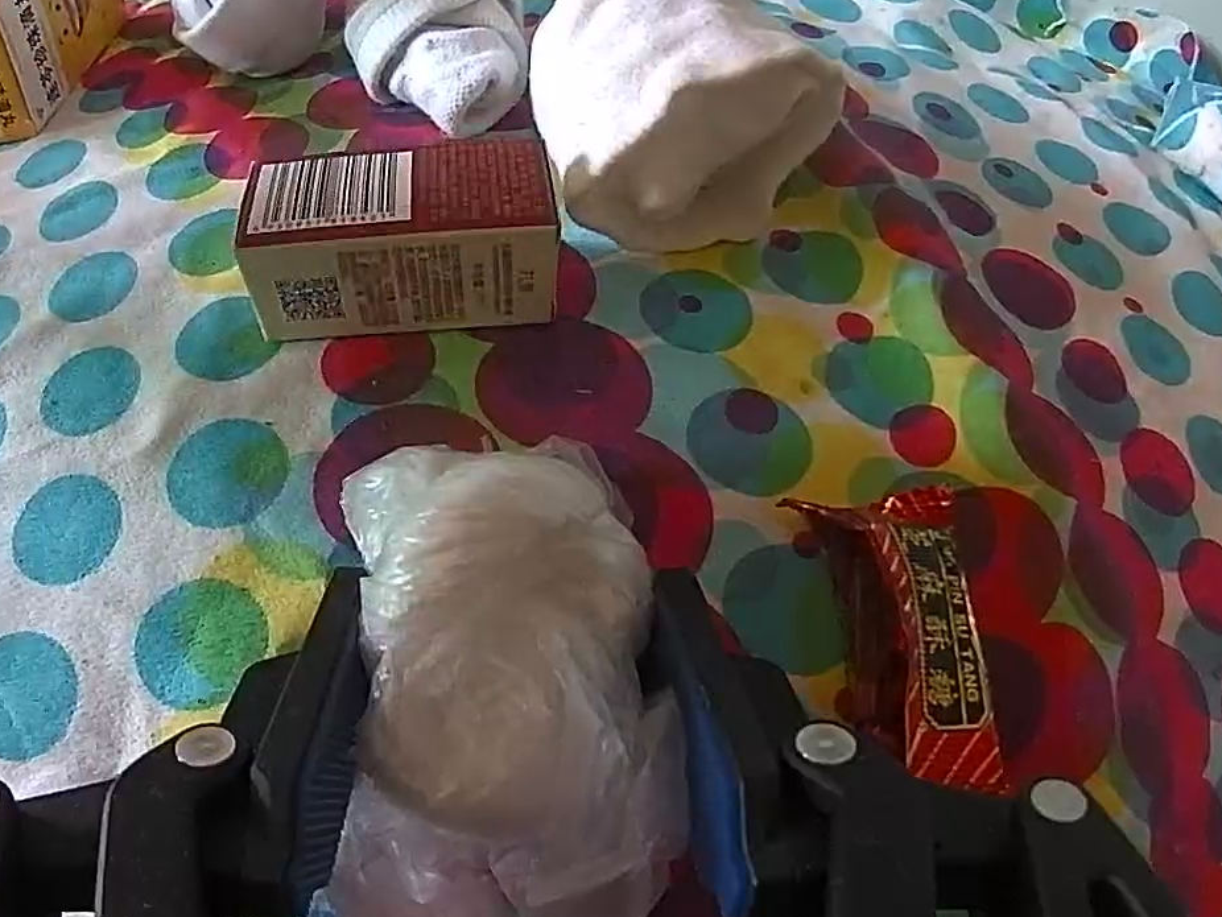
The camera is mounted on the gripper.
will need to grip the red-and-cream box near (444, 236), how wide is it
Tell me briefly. Measured across, the red-and-cream box near (444, 236) comes to 3.7 centimeters.
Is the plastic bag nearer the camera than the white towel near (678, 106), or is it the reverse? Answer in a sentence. Of the white towel near (678, 106) and the plastic bag, the one nearer the lens is the plastic bag.
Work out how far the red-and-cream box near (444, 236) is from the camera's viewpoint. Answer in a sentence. Seen from the camera, the red-and-cream box near (444, 236) lies at a depth of 14.9 centimeters.
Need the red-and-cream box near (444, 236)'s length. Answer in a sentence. End to end, the red-and-cream box near (444, 236) spans about 6.1 centimeters.
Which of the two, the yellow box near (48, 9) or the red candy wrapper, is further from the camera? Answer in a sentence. Between the yellow box near (48, 9) and the red candy wrapper, the object deeper in the scene is the yellow box.
